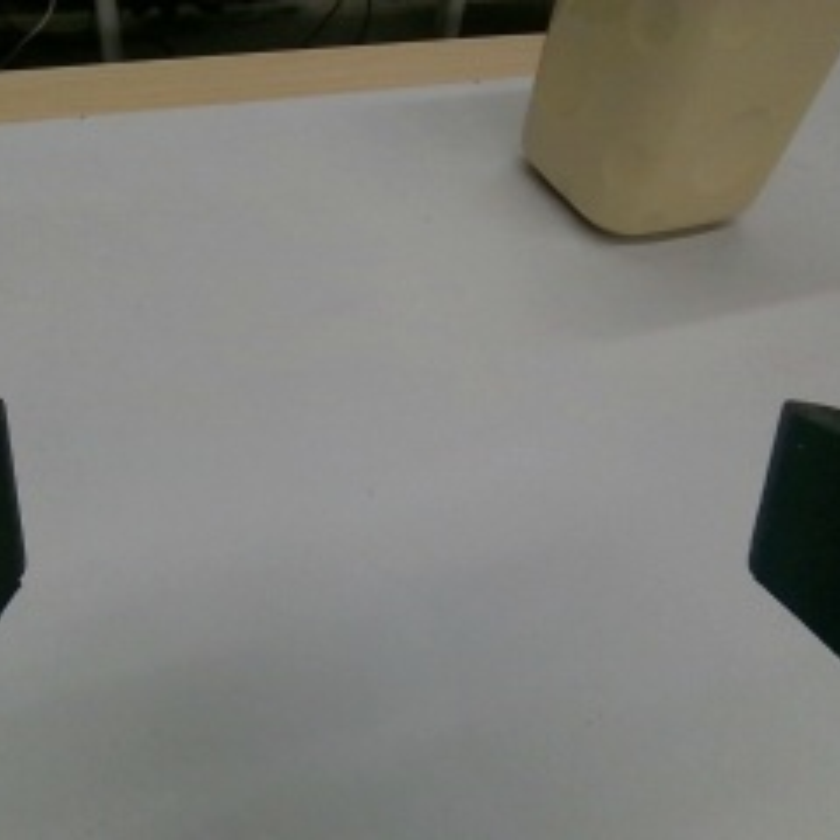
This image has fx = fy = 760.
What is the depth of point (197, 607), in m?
0.186
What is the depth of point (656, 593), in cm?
20.0
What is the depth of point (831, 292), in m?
0.297
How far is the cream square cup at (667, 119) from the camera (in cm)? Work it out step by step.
Actual size ≈ 10.1 cm
Opposite edges: (526, 119), (799, 119)
Apparent size = 799 − 526 = 273 px
Depth = focal length × actual size / apparent size = 760 × 10.1 / 273 = 28.1 cm
